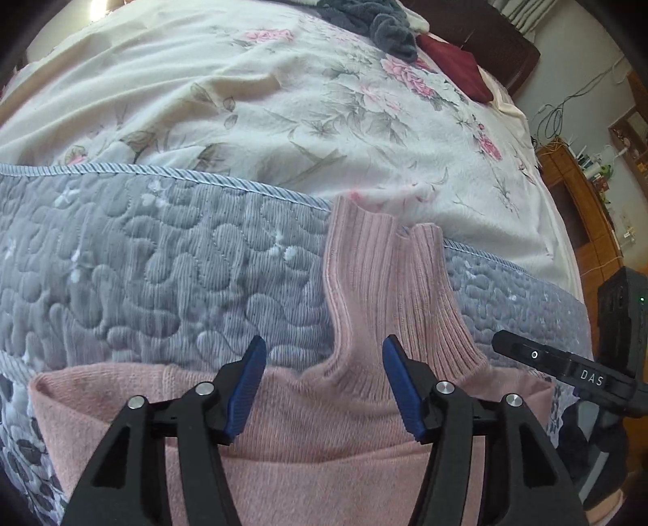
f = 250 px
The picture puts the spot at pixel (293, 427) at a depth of 13.4 cm.
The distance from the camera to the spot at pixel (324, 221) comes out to 18.7 cm.
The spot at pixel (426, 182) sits 26.4 cm from the camera.
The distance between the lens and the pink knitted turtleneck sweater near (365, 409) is 14.8 cm.
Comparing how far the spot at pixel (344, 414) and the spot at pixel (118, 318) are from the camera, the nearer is the spot at pixel (118, 318).
